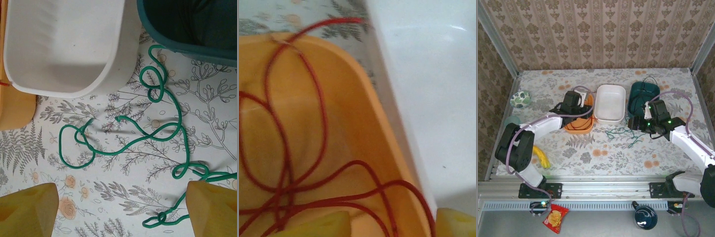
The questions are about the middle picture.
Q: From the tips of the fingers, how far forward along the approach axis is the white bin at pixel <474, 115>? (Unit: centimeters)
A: About 15.1 centimeters along the axis.
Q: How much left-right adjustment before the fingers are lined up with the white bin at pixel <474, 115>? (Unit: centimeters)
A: Just about 8.6 centimeters right.
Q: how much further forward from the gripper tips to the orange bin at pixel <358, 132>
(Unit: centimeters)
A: About 9.3 centimeters along the axis.
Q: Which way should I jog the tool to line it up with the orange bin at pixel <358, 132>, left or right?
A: Left, as far as I can tell.
